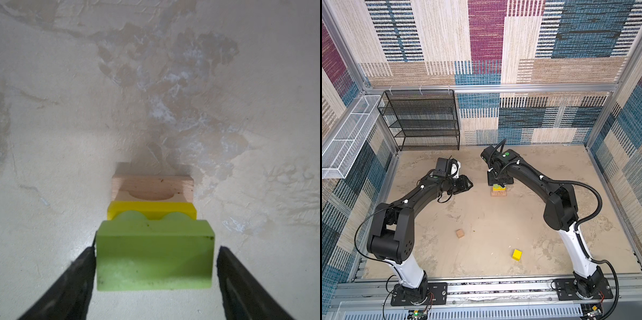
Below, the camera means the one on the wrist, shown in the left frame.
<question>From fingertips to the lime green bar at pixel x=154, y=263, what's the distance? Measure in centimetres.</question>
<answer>0.4 cm</answer>
